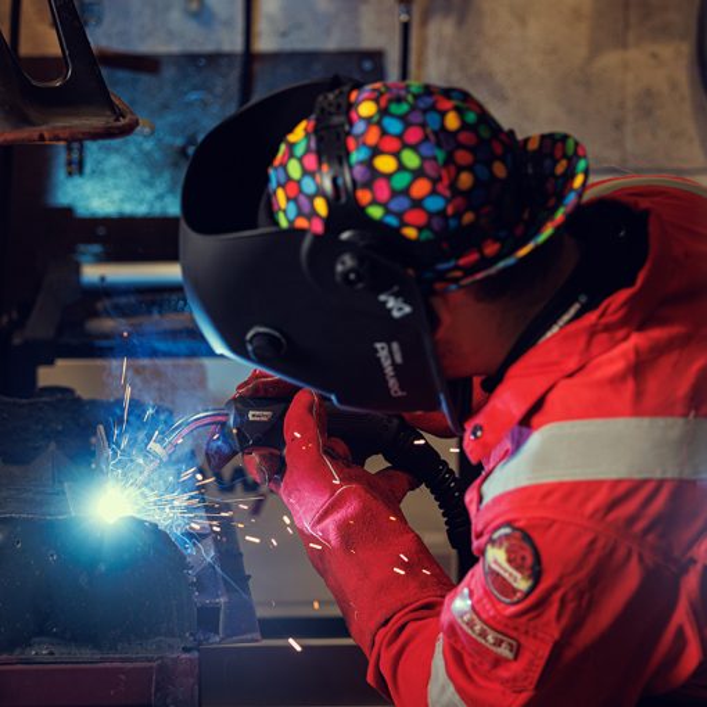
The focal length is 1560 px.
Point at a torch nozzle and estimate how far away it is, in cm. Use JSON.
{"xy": [183, 430], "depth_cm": 154.0}
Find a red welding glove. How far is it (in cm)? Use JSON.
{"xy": [354, 524], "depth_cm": 143.5}
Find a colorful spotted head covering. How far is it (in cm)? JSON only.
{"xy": [437, 179], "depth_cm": 120.7}
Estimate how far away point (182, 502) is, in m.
1.61
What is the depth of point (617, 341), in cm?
125.6
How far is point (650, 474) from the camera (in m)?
1.23
